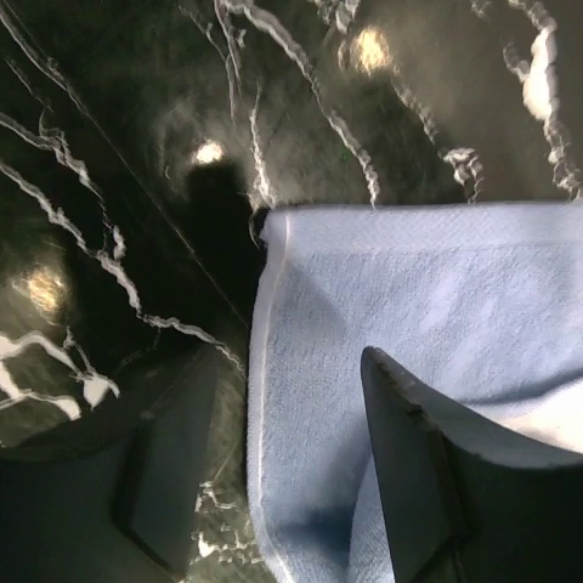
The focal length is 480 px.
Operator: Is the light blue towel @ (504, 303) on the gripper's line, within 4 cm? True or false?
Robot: false
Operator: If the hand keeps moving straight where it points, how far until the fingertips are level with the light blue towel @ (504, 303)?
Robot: 35 mm
